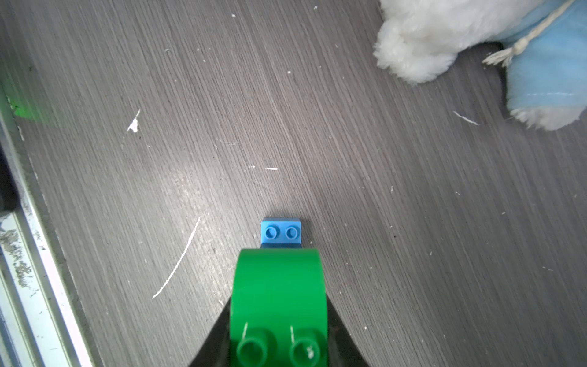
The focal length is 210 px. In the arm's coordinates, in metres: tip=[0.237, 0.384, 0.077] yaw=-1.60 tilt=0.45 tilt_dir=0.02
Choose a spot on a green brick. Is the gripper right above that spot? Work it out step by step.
Green brick: pixel (279, 285)
Where the gripper would land: (284, 302)
Gap right in the picture: about -0.002 m
Gap up in the picture: about 0.018 m
Picture right, in the arm's axes = (cos(yaw), sin(yaw)) = (cos(-1.60), sin(-1.60)) = (-0.029, -1.000)
Picture up, in the arm's axes = (-sin(yaw), cos(yaw)) = (1.000, -0.029)
Move = gap right * picture right + gap up * picture up = -0.002 * (-0.029, -1.000) + 0.018 * (1.000, -0.029) = (0.018, 0.001) m
Target = tip + move = (0.237, 0.384) + (0.018, 0.001) = (0.255, 0.385) m
Length of the move = sqrt(0.018^2 + 0.001^2) = 0.018 m
Lined up (within 0.02 m)? 0.018 < 0.02, so yes
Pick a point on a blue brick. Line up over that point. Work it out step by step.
Blue brick: pixel (280, 232)
Where the gripper would land: (284, 302)
Gap right in the picture: about -0.004 m
Gap up in the picture: about 0.016 m
Picture right, in the arm's axes = (cos(yaw), sin(yaw)) = (cos(-1.60), sin(-1.60)) = (-0.029, -1.000)
Picture up, in the arm's axes = (-sin(yaw), cos(yaw)) = (1.000, -0.029)
Move = gap right * picture right + gap up * picture up = -0.004 * (-0.029, -1.000) + 0.016 * (1.000, -0.029) = (0.016, 0.004) m
Target = tip + move = (0.237, 0.384) + (0.016, 0.004) = (0.253, 0.388) m
Length of the move = sqrt(0.016^2 + 0.004^2) = 0.016 m
Lined up before moving (within 0.02 m)? 0.016 < 0.02, so yes
